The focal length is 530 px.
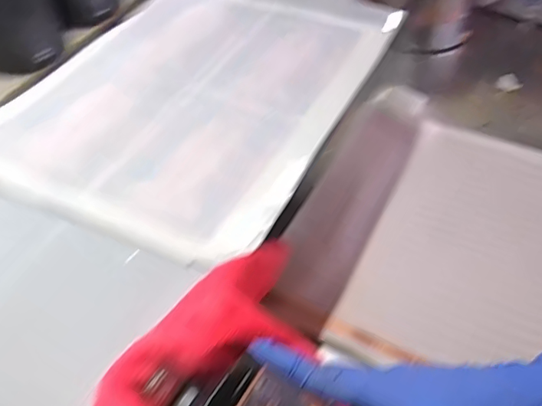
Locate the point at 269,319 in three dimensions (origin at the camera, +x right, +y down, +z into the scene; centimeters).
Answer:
(0.0, 7.3, 33.3)

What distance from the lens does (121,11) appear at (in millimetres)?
556

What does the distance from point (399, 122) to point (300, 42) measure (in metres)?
0.166

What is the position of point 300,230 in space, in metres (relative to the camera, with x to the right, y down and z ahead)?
(0.031, 0.029, 0.552)

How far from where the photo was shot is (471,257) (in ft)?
1.851

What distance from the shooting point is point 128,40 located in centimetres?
50.7

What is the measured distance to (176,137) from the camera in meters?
0.435

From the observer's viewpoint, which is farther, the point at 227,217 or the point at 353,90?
the point at 353,90

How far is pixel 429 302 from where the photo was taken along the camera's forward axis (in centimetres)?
55.8

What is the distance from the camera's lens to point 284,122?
437 millimetres

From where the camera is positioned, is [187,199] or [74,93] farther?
[74,93]

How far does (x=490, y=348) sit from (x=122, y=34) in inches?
19.22

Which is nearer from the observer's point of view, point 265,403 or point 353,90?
point 265,403

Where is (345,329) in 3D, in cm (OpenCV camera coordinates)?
(6.2, 10.5, 43.4)

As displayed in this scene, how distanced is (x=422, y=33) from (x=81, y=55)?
430mm

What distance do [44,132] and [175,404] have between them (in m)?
0.253

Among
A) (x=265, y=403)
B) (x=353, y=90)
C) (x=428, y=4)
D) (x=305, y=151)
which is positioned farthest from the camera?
(x=428, y=4)

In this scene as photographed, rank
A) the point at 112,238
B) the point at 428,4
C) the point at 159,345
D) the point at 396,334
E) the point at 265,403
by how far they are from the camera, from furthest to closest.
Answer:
the point at 428,4 > the point at 396,334 > the point at 112,238 > the point at 159,345 > the point at 265,403

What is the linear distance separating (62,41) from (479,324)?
500 mm

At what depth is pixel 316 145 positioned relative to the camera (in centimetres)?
41.4

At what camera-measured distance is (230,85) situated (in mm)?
465

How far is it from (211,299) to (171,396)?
0.056m

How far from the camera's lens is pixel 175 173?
412 mm
